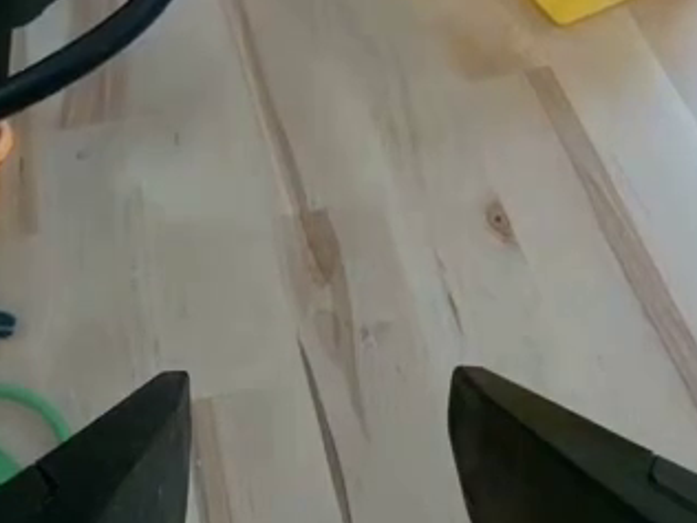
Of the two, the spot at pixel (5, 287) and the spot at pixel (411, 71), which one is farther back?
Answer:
The spot at pixel (411, 71)
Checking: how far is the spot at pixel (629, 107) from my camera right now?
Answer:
310mm
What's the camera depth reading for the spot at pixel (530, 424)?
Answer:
90mm
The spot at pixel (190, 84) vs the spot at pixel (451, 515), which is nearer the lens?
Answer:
The spot at pixel (451, 515)
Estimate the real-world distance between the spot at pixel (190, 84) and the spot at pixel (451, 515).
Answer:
201mm
